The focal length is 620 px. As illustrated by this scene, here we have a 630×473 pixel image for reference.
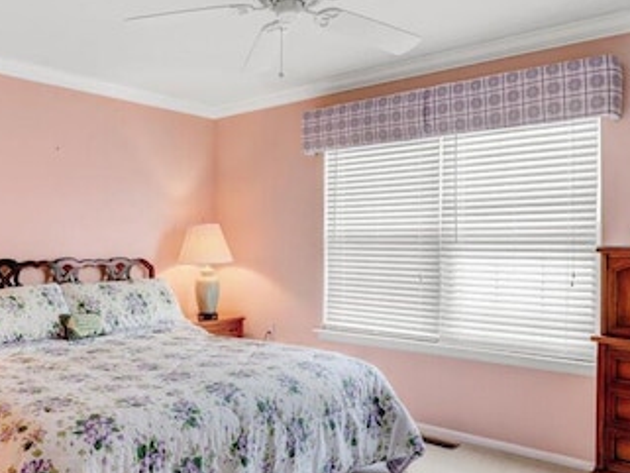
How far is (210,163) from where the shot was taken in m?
5.46

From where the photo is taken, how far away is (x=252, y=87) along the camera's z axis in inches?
191

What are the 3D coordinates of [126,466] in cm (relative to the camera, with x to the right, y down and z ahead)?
(-67, 82, 209)

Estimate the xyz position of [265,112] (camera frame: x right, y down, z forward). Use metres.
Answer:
(-0.43, -1.03, 5.16)

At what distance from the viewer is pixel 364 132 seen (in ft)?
14.7

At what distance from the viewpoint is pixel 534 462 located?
3.82 metres

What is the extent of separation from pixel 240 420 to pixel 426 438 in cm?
200

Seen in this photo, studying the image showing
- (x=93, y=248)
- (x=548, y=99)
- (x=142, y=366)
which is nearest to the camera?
(x=142, y=366)

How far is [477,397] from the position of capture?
4.09 metres

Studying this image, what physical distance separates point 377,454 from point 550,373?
1201mm

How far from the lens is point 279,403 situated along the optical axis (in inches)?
109

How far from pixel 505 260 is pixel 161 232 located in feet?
8.60

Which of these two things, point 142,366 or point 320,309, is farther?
point 320,309

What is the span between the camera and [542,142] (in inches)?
153

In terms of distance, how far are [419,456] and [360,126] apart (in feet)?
7.43

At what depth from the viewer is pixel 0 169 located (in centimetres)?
387

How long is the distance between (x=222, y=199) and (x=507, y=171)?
2.44m

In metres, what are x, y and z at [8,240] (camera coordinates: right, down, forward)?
(-2.07, 0.02, 3.90)

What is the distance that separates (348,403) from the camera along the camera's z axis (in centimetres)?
316

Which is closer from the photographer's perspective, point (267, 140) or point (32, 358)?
point (32, 358)

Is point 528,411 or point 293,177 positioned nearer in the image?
point 528,411

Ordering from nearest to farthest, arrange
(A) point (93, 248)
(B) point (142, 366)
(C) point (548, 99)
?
(B) point (142, 366)
(C) point (548, 99)
(A) point (93, 248)

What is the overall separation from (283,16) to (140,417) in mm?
1733
